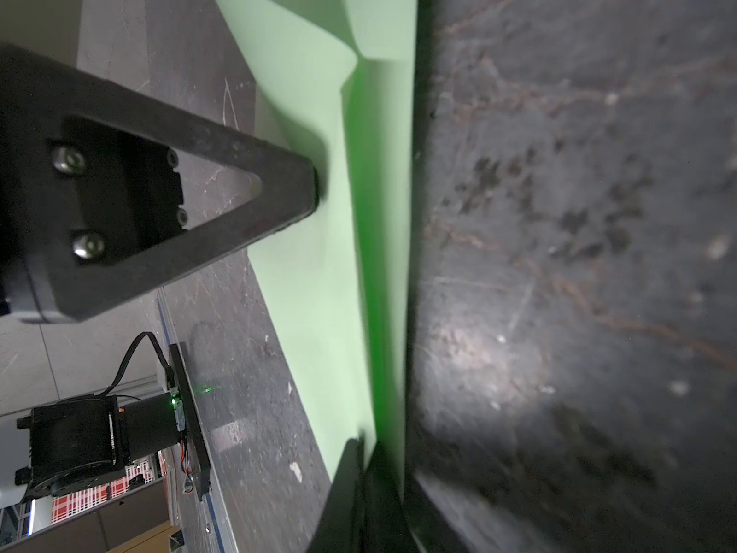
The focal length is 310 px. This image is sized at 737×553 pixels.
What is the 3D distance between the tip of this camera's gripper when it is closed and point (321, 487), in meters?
0.051

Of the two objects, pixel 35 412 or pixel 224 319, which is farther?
pixel 35 412

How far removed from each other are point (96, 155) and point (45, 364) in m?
0.739

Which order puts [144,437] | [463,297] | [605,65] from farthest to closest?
[144,437] > [463,297] > [605,65]

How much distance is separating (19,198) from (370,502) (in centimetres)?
11.1

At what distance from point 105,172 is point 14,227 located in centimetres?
2.5

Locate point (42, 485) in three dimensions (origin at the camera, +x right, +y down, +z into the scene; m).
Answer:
(-0.304, 0.182, 0.286)

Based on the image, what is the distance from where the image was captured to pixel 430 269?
72mm

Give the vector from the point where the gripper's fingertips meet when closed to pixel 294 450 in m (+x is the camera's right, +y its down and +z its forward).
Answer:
(-0.034, 0.027, 0.053)

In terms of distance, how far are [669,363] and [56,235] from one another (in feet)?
0.430

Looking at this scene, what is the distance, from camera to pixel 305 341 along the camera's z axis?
0.123 meters

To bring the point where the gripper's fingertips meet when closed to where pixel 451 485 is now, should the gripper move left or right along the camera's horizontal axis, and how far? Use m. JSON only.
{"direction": "right", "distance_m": 0.021}

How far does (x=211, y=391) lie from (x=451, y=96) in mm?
311

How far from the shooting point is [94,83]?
7.8 cm

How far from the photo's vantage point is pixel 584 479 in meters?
0.051

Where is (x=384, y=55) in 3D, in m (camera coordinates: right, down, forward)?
(0.004, -0.047, 0.071)

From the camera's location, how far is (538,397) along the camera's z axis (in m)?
0.056

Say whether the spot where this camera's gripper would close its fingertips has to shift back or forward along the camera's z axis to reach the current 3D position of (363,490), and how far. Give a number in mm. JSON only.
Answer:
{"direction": "back", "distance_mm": 19}

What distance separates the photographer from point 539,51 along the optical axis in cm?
5.0

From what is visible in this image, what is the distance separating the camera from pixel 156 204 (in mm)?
111

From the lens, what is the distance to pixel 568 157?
0.049m

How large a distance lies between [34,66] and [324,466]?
5.65 inches

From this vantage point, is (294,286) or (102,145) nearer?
(102,145)

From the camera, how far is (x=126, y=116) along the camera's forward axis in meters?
0.081

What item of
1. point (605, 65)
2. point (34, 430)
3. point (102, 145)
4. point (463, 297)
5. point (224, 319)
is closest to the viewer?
point (605, 65)

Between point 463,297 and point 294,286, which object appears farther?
point 294,286

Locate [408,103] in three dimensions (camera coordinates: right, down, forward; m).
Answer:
(0.009, -0.036, 0.069)
